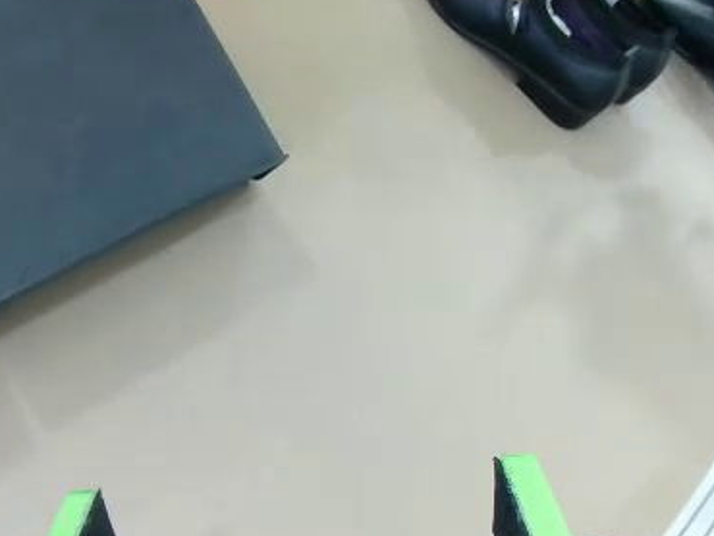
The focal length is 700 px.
Depth to pixel (494, 241), please. [centimeters] No need to be exact. Spell it out. Answer: fifty-six centimetres
Pixel (101, 415) vs pixel (639, 307), which is nearer the lens? Answer: pixel (101, 415)
I want to know how far pixel (639, 527) is from the camera. [centimeters] No need to be exact. Spell it out. Answer: fifty centimetres
